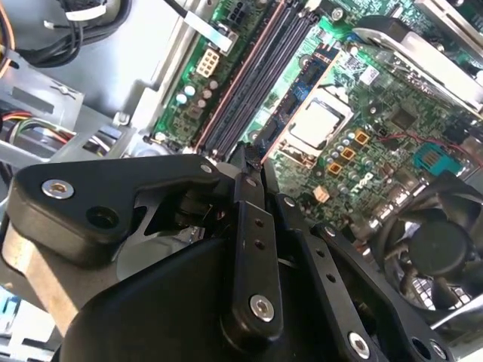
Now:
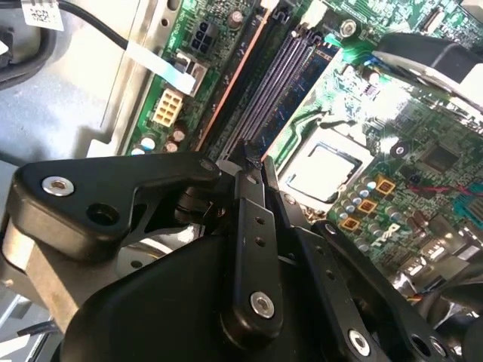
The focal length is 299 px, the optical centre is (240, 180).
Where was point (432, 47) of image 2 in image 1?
[387, 21]
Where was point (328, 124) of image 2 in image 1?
[321, 85]
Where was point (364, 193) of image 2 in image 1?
[345, 142]
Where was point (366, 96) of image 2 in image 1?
[349, 66]
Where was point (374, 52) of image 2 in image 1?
[353, 29]
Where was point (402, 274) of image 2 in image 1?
[375, 219]
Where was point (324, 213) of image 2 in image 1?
[315, 158]
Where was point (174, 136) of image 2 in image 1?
[210, 85]
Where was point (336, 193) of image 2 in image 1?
[325, 141]
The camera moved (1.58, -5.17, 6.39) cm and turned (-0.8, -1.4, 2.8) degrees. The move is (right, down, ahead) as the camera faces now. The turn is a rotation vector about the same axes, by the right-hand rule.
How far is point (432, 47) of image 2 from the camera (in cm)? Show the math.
Same point in image 1: (387, 21)
Lens distortion: small
With the camera's turn undone = (387, 21) rotated by (0.8, 1.4, -2.8) degrees = (389, 6)
Parallax in x = 389 - 432 = -43 px
Pixels from centre = 389 - 240 = 149 px
Depth = (focal length · move right - pixels from centre · move ahead) / parallax = (299 · 1.58 - 149 · 6.39) / (-43) = (472.42 - 952.11) / (-43) = -479.69 / (-43) = 11.2 cm
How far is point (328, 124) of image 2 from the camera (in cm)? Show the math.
Same point in image 1: (321, 85)
Lens distortion: small
With the camera's turn undone = (321, 85) rotated by (0.8, 1.4, -2.8) degrees = (324, 76)
Parallax in y = 76 - 124 = -48 px
Pixels from centre = 76 - 180 = -104 px
Depth = (focal length · move down - pixels from centre · move ahead) / parallax = (299 · (-5.17) - (-104) · 6.39) / (-48) = (-1545.83 - (-664.56)) / (-48) = -881.27 / (-48) = 18.4 cm
